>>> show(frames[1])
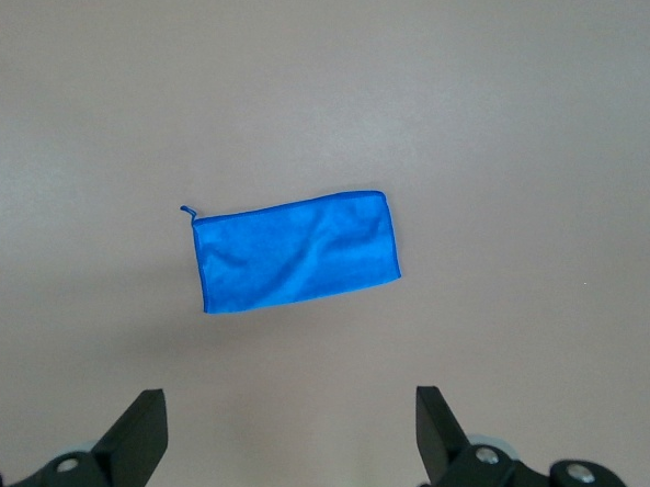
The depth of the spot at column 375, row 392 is 66.7 centimeters.
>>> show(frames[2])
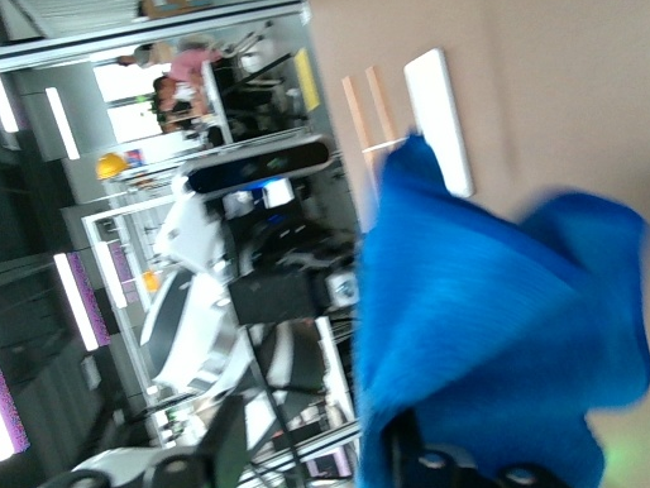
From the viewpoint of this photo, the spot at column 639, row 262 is 15.4 centimeters away.
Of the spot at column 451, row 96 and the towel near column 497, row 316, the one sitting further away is the spot at column 451, row 96.
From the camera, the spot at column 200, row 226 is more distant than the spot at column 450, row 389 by 16.3 centimeters.
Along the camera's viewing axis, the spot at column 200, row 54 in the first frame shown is 59.3 centimeters out.
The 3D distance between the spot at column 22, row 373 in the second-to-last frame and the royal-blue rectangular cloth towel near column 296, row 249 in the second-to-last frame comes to 46.9 centimeters.
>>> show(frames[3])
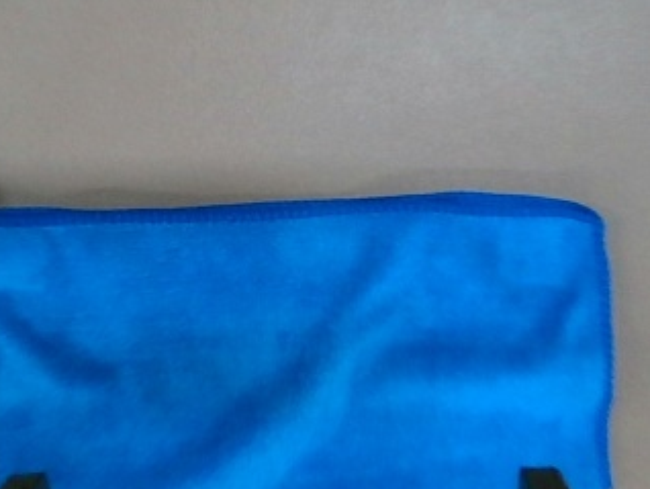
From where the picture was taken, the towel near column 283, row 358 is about 35.7 centimeters away.
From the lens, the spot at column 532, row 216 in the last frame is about 34.3 centimeters away.
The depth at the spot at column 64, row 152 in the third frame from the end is 60.5 centimeters.
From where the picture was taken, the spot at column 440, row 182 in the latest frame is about 34.8 centimeters away.
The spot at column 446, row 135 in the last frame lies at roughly 34.4 centimeters from the camera.
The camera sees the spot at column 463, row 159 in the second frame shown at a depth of 79.1 centimeters.
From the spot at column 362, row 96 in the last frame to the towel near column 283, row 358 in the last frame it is 12.1 centimeters.
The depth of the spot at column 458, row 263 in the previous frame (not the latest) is 14.4 centimeters.
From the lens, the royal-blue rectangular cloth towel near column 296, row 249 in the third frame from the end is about 63.0 centimeters away.
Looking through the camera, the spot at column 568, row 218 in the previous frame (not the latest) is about 15.8 centimeters away.
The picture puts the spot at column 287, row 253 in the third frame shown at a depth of 35.0 centimeters.
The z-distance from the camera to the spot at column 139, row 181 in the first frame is 61.5 centimeters.
